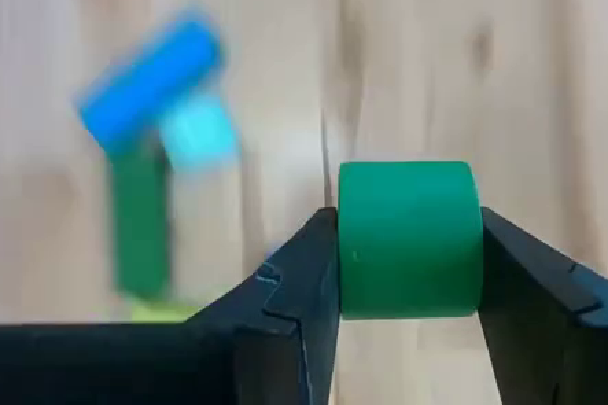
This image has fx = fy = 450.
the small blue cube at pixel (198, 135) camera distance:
22.0 cm
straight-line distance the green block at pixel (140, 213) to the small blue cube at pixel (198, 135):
5.0 cm
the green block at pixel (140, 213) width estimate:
2.6 cm
